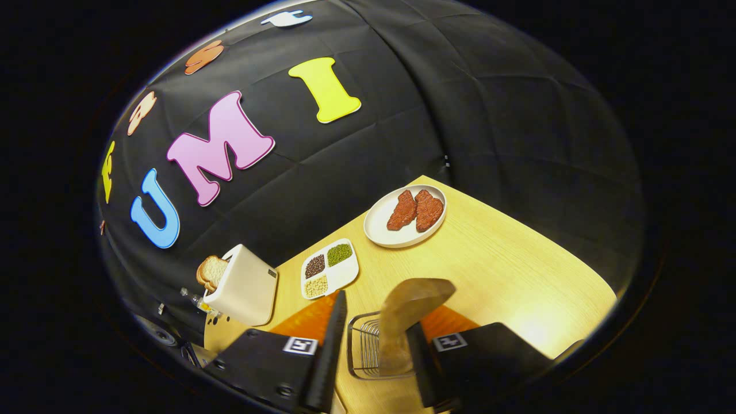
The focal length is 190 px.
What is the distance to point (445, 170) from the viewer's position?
801 mm

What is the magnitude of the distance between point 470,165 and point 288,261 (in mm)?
813

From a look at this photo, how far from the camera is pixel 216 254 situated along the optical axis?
50.3 centimetres

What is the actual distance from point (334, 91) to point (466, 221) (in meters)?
0.60

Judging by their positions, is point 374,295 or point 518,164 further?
point 518,164

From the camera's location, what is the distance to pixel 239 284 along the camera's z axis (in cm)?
31.8

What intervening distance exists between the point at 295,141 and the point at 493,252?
2.004 feet

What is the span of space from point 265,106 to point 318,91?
18.6 centimetres

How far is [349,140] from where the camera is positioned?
58.4 centimetres

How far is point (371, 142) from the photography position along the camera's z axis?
617 millimetres

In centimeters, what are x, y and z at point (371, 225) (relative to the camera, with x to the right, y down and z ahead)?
(0.5, 4.0, 44.1)

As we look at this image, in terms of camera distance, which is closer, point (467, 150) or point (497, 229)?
point (497, 229)

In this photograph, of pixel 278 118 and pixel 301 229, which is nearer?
pixel 278 118

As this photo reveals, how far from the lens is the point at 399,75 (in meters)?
0.55

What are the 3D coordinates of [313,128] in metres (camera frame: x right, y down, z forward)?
(-0.184, -0.304, 0.523)

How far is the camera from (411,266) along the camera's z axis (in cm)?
31.0

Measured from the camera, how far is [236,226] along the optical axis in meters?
0.52
